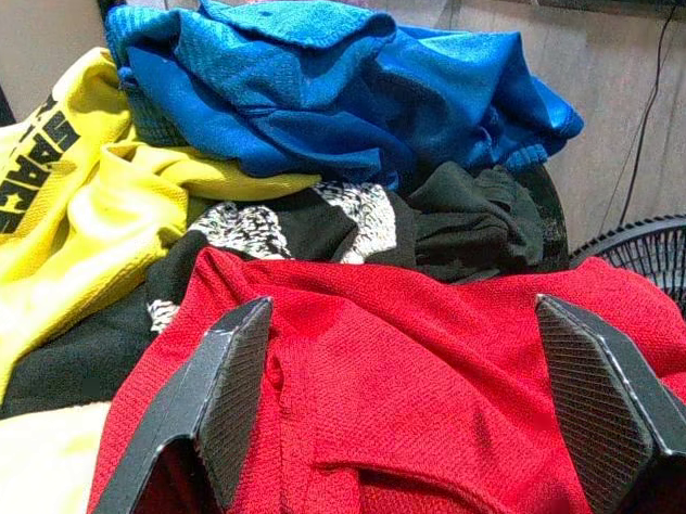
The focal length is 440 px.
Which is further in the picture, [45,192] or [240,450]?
[45,192]

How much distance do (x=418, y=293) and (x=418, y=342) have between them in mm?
26

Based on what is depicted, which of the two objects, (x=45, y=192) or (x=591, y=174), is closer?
(x=45, y=192)

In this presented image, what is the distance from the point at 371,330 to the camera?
0.164 m

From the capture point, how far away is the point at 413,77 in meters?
0.218

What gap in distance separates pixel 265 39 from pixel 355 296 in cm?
12.1

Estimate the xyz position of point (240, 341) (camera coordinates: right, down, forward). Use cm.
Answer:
(-1.9, 1.6, 8.5)

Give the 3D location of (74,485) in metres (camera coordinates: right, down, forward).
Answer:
(-0.068, 0.058, 0.113)

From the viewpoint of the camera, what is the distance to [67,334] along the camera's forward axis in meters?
0.169

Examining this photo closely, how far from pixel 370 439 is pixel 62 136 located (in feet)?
0.663

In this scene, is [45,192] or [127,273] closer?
[127,273]

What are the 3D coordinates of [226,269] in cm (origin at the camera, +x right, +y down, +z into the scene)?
(-4.7, 0.5, 17.9)

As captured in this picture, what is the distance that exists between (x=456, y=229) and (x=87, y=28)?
917 mm

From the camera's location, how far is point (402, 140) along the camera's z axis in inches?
9.38

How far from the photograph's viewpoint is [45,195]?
0.717 feet

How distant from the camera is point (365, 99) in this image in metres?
0.217

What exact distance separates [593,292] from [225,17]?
0.206 metres

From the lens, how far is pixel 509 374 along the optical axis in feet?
0.544

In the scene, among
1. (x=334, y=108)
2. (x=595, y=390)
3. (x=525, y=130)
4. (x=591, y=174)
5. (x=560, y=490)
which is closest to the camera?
(x=595, y=390)

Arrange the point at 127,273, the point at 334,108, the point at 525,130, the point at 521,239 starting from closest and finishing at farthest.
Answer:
the point at 127,273, the point at 334,108, the point at 521,239, the point at 525,130

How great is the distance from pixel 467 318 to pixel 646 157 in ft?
2.472

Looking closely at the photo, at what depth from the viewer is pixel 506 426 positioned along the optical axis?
13.6 cm

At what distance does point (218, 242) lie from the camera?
0.201m
